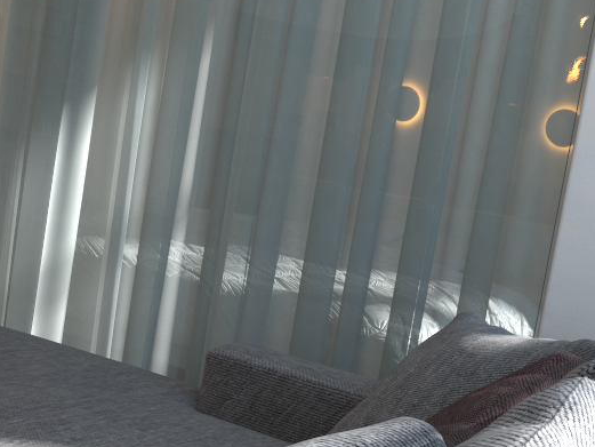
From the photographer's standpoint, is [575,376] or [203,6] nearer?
[575,376]

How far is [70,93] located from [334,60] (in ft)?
2.73

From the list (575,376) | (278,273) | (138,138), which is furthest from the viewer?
(138,138)

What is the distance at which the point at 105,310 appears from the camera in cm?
280

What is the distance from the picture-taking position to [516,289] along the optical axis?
2.20m

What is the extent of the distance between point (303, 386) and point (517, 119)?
0.75m

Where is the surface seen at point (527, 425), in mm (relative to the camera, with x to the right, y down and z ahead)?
(177, 156, 763)

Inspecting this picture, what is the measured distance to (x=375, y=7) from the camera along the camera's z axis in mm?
2378

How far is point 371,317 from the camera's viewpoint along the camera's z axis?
238 cm

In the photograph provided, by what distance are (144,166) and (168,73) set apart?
25cm

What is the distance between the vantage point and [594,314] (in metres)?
2.11

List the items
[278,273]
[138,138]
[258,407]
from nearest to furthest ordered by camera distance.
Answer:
[258,407] < [278,273] < [138,138]

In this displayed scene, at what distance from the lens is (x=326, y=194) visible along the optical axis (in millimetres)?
2447

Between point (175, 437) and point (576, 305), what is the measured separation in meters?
0.89

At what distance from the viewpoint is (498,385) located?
120 centimetres

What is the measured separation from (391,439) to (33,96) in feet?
7.60

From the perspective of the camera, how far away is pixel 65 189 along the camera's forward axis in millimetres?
2873

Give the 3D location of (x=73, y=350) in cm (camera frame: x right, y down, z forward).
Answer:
(-54, 31, 248)

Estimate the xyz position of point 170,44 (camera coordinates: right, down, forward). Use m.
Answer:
(-0.33, -0.47, 2.68)

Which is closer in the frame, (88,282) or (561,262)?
(561,262)

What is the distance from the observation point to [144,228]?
2.73 metres

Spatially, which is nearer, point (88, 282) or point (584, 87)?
point (584, 87)

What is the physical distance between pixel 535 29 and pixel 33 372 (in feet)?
4.31
